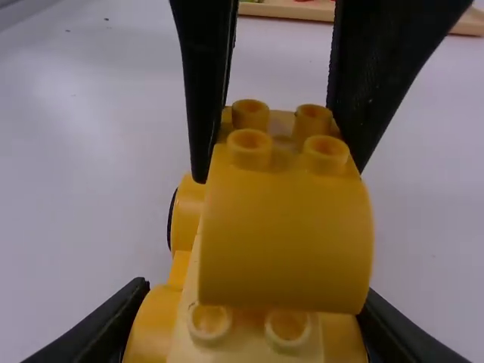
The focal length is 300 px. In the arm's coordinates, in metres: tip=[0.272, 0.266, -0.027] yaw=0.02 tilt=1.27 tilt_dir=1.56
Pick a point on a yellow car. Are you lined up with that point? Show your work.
Yellow car: at (246, 345)
Going straight down, the gripper lands at: (245, 293)
Error right in the image ≈ -0.002 m
Error up in the image ≈ -0.024 m
Image right, in the arm's axes = (cos(yaw), sin(yaw)) = (cos(0.02), sin(0.02)) = (1.000, 0.020)
Image up, in the arm's axes = (-sin(yaw), cos(yaw)) = (-0.020, 1.000)
Move = error right × image right + error up × image up = -0.002 × (1.000, 0.020) + (-0.024) × (-0.020, 1.000) = (-0.002, -0.024) m
New position = tip + move = (0.272, 0.266) + (-0.002, -0.024) = (0.270, 0.242) m
Distance to move = √((-0.002)² + (-0.024)²) = 0.024 m
Lined up (within 0.02 m)? 0.024 ≥ 0.02, so no
